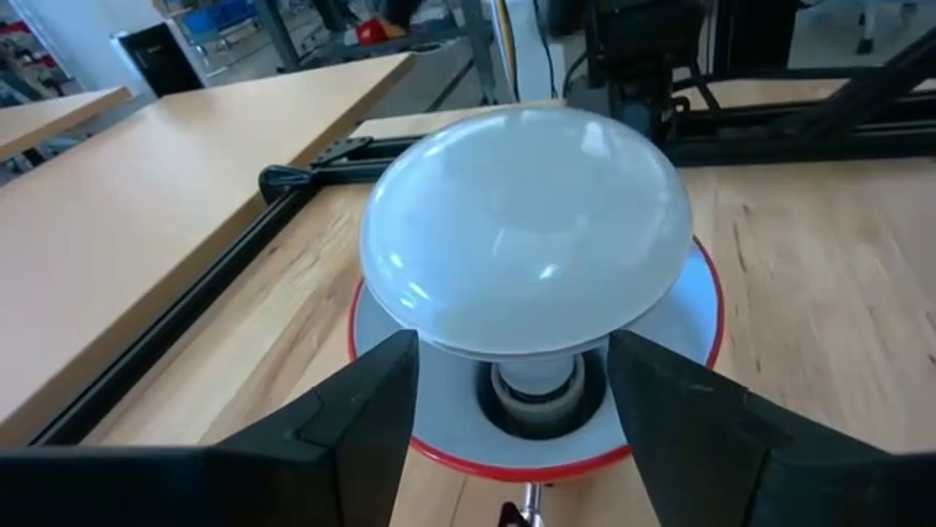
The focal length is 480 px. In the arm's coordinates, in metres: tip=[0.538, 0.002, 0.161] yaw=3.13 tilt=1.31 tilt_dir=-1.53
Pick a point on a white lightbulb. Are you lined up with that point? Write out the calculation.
White lightbulb: at (527, 226)
Where the gripper would land, going straight down: (515, 350)
Error right in the image ≈ 0.008 m
Error up in the image ≈ 0.028 m
Image right, in the arm's axes = (cos(yaw), sin(yaw)) = (cos(3.13), sin(3.13)) = (-1.000, 0.012)
Image up, in the arm's axes = (-sin(yaw), cos(yaw)) = (-0.012, -1.000)
Move = error right · image right + error up · image up = 0.008 · (-1.000, 0.012) + 0.028 · (-0.012, -1.000) = (-0.008, -0.028) m
New position = tip + move = (0.538, 0.002) + (-0.008, -0.028) = (0.530, -0.026) m
Length of the move = √((-0.008)² + (-0.028)²) = 0.029 m
Lined up (within 0.02 m)? 0.029 ≥ 0.02, so no
